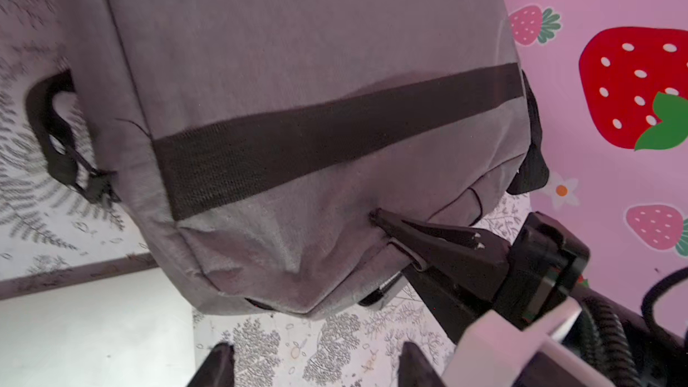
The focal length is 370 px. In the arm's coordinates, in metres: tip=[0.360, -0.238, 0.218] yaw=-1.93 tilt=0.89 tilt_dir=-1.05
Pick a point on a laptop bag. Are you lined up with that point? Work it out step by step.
Laptop bag: pixel (279, 0)
Spot straight below the gripper: (185, 288)
Offset right in the picture ≈ 0.041 m
Offset up in the picture ≈ 0.147 m
Picture right, in the arm's axes = (cos(yaw), sin(yaw)) = (cos(-1.93), sin(-1.93)) = (-0.352, -0.936)
Picture up, in the arm's axes = (-sin(yaw), cos(yaw)) = (0.936, -0.352)
Move = offset right × picture right + offset up × picture up = 0.041 × (-0.352, -0.936) + 0.147 × (0.936, -0.352) = (0.123, -0.090) m
New position = tip + move = (0.360, -0.238) + (0.123, -0.090) = (0.483, -0.328) m
Distance to move = √(0.123² + (-0.090)²) = 0.152 m
Lined up (within 0.02 m)? 0.152 ≥ 0.02, so no
